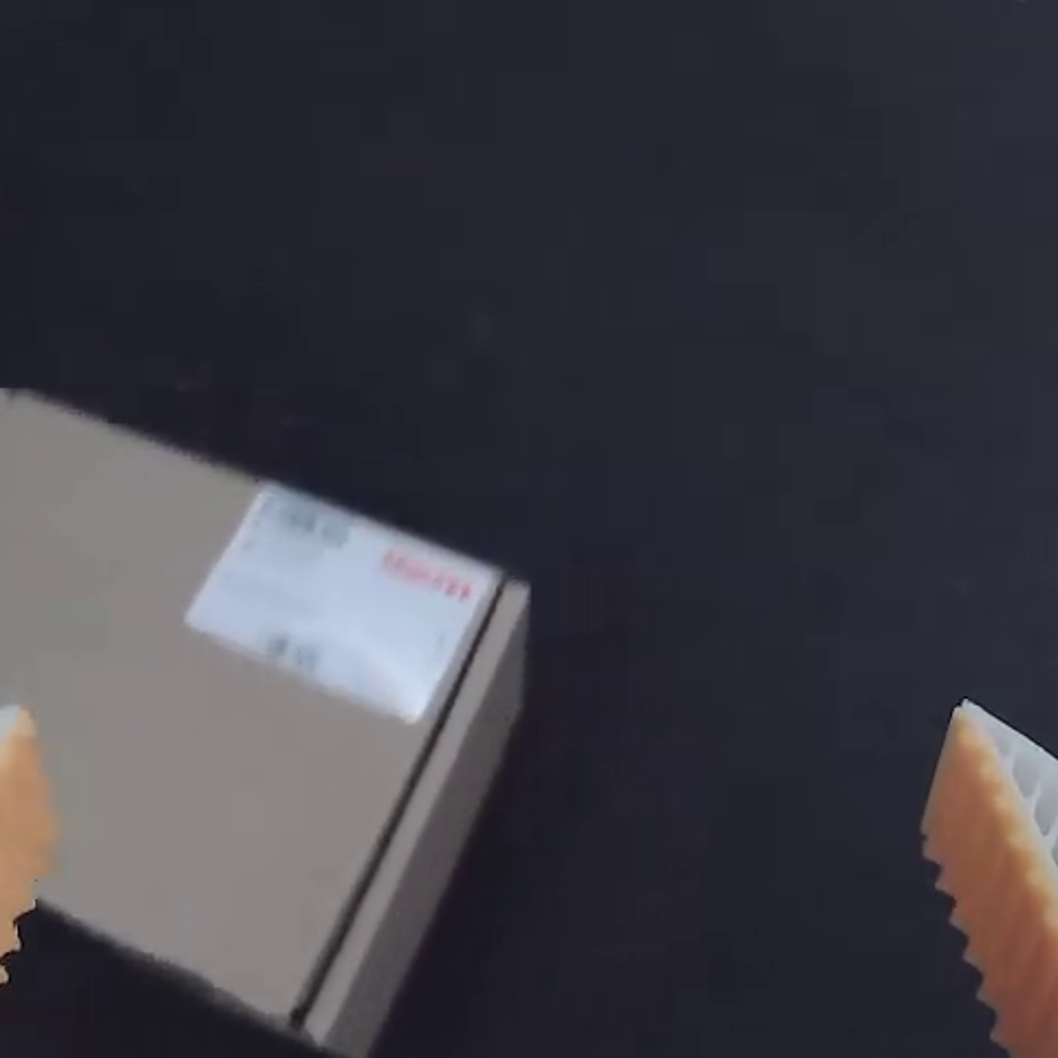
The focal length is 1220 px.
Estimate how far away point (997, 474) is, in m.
0.438
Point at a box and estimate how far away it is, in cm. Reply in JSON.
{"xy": [267, 682], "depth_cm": 30.7}
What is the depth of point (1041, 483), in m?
0.435
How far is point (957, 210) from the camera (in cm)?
49.8
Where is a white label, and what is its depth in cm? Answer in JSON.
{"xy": [360, 607], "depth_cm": 31.5}
